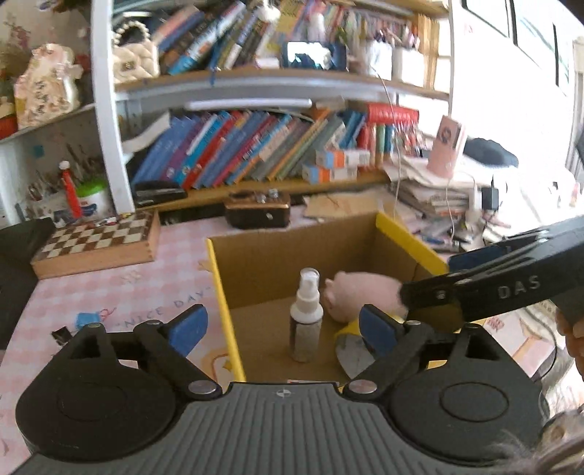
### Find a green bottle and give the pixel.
not in this picture

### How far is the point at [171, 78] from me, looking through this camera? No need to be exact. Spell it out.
eighteen inches

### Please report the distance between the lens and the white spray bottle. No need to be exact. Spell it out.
ten inches

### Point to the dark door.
no dark door visible

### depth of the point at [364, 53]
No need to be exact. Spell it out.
twenty inches

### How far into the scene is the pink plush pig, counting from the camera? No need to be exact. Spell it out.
twelve inches

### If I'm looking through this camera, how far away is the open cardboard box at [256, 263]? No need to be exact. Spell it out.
thirteen inches

